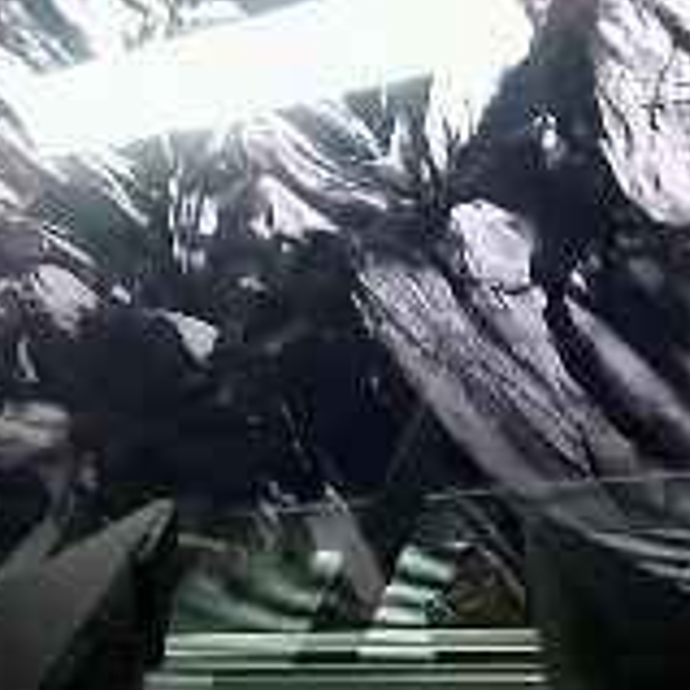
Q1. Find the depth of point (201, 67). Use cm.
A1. 33.1 centimetres from the camera.

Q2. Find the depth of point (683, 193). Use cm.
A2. 30.6 centimetres from the camera.

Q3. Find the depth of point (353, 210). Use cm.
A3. 34.2 centimetres from the camera.

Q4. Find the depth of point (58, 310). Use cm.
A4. 40.6 centimetres from the camera.

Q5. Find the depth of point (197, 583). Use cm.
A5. 47.0 centimetres from the camera.

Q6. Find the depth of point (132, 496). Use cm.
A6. 45.2 centimetres from the camera.

